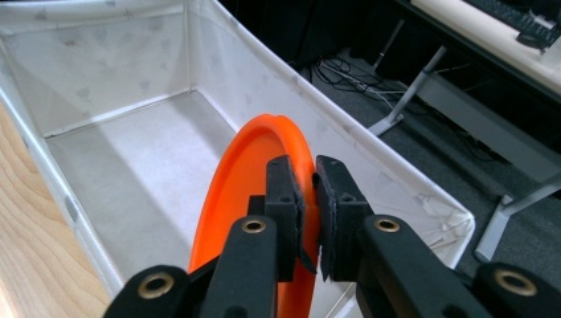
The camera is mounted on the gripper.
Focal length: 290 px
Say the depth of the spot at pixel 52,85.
Roughly 377 mm from the viewpoint.
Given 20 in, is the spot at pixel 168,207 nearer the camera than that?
yep
